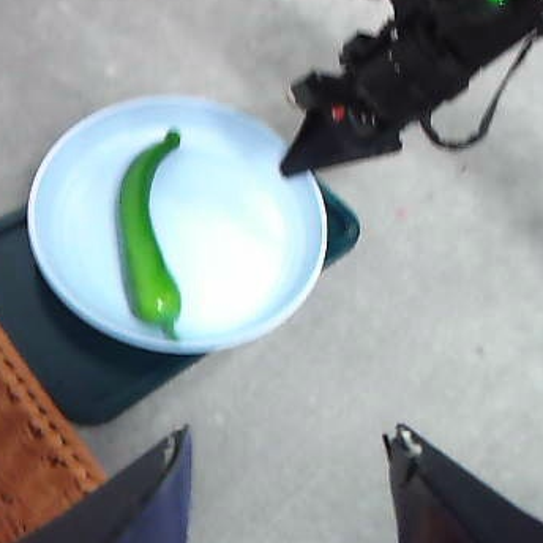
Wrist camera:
Could you tell me the width of the plate, in meters? Digits only.
Answer:
0.205
From the camera's point of view, which is nearer: the green pepper or the plate?
Answer:
green pepper
